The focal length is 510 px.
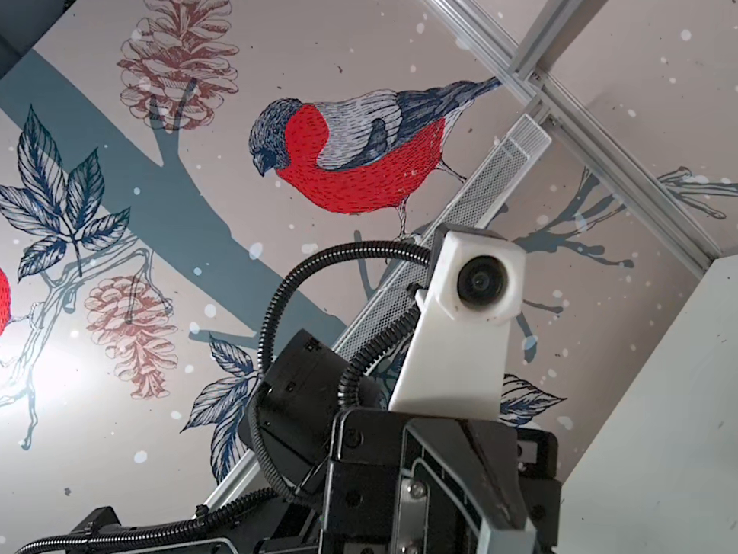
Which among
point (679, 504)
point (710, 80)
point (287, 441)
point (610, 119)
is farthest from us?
point (610, 119)

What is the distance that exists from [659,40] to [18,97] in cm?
84.4

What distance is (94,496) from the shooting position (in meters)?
0.71

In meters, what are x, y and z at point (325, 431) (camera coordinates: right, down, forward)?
(-0.022, 0.080, 0.277)

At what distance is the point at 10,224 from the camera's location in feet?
2.47

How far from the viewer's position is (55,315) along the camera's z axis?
2.433 feet

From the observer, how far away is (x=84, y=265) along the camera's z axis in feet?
2.47

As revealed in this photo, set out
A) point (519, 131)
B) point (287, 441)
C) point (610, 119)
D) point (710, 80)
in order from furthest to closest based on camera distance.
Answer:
point (610, 119)
point (519, 131)
point (710, 80)
point (287, 441)

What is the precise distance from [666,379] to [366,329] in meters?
0.41

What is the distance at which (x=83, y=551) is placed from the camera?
0.38 meters

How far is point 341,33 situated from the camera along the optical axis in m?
0.82

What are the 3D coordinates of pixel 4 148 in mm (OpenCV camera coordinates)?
(-483, -156, 765)

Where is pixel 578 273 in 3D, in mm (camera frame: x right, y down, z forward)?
(342, -2, 806)

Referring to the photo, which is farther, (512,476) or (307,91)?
(307,91)

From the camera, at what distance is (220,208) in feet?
2.54

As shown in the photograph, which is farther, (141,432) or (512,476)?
(141,432)

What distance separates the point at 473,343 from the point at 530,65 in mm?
662

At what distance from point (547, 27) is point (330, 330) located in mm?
481

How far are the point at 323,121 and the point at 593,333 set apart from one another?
522 mm

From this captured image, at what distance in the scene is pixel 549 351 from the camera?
78.8 cm

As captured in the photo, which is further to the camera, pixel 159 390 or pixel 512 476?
pixel 159 390

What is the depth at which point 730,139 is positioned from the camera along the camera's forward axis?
2.111 ft

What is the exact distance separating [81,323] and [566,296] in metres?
0.71
